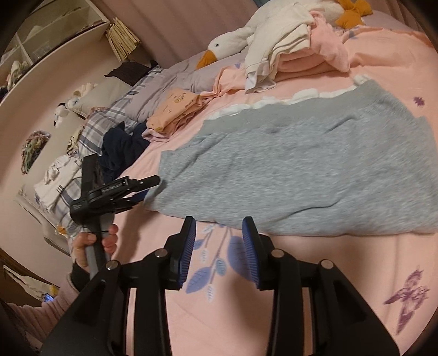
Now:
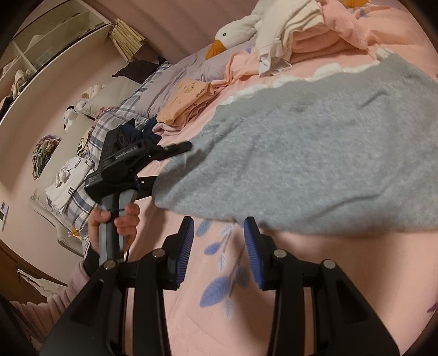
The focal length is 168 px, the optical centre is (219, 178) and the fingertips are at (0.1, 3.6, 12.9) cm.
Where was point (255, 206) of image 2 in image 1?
[231, 210]
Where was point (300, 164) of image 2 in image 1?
[269, 179]
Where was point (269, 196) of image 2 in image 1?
[243, 203]
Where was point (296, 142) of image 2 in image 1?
[267, 161]
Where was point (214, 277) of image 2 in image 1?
[198, 268]
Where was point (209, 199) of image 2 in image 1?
[194, 203]
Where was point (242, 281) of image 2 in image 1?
[221, 270]
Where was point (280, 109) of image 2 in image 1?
[258, 129]
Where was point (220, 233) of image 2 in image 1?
[203, 231]
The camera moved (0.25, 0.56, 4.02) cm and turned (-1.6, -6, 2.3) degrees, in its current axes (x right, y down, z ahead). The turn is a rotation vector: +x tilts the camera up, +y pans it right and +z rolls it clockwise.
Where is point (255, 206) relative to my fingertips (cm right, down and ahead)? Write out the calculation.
Same point in image 1: (231, 210)
Lens distortion: small
Without the rotation = (231, 210) rotated by (1.6, 6, -2.3) degrees = (250, 205)
Shift in x = 250 - 255 = -5 px, too small to triangulate
Estimated depth ≈ 15.6 cm
Right of the camera = (x - centre x) · depth / focal length = (255 - 219) · 15.6 / 168 = 3.3 cm
Down from the camera = (y - centre y) · depth / focal length = (206 - 178) · 15.6 / 168 = 2.6 cm
Offset = (right, down, depth) - fingertips = (3.3, 2.6, 15.6) - (0.1, 3.6, 12.9) = (3.2, -1.0, 2.7) cm
Would the fingertips close on that exact spot? no
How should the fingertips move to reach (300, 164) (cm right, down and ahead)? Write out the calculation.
Same point in image 1: (269, 179)
Lens distortion: too large to triangulate
Estimated depth ≈ 13.8 cm
Right of the camera ≈ 7.3 cm
Down from the camera ≈ -1.3 cm
Offset = (right, down, depth) - fingertips = (7.3, -1.3, 13.8) - (0.1, 3.6, 12.9) = (7.2, -4.9, 0.9) cm
Would the fingertips close on that exact spot? no
